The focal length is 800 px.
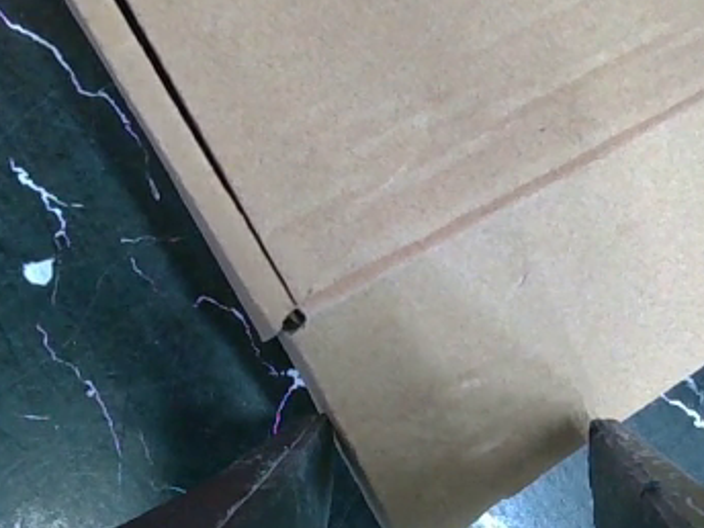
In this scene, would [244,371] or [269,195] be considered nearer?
[269,195]

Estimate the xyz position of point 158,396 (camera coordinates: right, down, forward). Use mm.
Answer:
(-40, 28, 173)

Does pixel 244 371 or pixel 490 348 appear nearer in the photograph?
pixel 490 348

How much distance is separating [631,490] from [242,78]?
0.086 metres

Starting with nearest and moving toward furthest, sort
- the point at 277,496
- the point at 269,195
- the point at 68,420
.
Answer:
the point at 277,496 < the point at 269,195 < the point at 68,420

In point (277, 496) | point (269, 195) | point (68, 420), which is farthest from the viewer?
point (68, 420)

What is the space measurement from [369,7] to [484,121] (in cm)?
2.6

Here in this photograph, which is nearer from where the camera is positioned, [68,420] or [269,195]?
[269,195]

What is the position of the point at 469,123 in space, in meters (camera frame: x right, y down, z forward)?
(0.020, -0.024, 0.136)

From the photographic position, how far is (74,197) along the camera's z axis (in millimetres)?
176

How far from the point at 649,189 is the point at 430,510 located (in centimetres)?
7.0

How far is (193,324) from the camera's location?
176 millimetres

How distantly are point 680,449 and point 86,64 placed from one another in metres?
0.162

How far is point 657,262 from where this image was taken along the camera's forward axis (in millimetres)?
140

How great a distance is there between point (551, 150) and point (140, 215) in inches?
3.49

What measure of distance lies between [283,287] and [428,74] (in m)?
0.043

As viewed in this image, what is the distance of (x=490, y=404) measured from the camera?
0.450 feet

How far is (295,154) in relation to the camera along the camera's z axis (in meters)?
0.131

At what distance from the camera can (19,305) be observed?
0.563 ft

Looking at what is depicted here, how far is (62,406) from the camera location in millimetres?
170

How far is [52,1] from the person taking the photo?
0.181 m

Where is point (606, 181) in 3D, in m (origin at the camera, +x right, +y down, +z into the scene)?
(0.045, -0.015, 0.138)

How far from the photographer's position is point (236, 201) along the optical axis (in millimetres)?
131
